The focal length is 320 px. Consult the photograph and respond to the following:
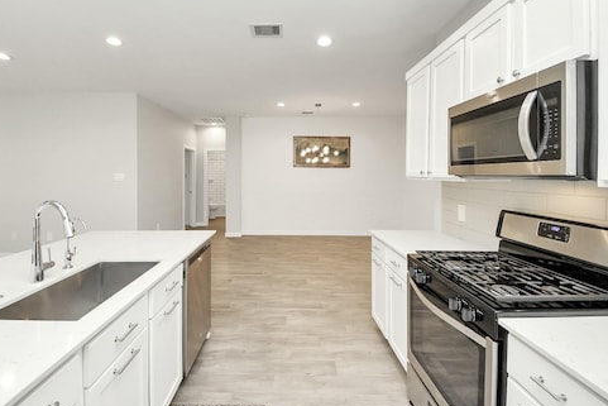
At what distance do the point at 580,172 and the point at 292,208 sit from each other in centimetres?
596

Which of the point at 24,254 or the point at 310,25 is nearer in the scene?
the point at 24,254

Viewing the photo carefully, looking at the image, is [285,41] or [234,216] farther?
[234,216]

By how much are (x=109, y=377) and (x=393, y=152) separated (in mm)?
6587

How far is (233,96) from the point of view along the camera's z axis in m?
4.98

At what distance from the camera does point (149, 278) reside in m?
1.55

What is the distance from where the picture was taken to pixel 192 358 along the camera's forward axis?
7.20ft

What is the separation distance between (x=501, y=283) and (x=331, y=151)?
566cm

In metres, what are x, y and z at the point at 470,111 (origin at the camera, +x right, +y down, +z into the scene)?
(0.89, -0.50, 1.73)

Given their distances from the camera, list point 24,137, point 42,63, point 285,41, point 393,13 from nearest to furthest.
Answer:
point 393,13 → point 285,41 → point 42,63 → point 24,137

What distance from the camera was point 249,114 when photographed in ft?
21.2

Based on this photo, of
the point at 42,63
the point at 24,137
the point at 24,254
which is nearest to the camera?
the point at 24,254

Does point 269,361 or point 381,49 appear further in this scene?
point 381,49

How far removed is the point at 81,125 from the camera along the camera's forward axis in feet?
15.5

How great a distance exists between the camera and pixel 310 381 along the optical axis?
2253 mm

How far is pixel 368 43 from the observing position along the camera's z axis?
116 inches

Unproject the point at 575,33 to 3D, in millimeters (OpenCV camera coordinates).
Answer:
(938, -593, 1114)

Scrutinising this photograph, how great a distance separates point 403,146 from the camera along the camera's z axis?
6.82 m

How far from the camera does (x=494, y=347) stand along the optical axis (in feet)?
3.97

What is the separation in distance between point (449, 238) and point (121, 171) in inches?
184

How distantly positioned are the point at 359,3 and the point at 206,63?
1960 mm

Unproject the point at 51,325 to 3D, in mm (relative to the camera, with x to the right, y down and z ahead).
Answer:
(-862, 412, 1063)

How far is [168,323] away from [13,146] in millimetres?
5133
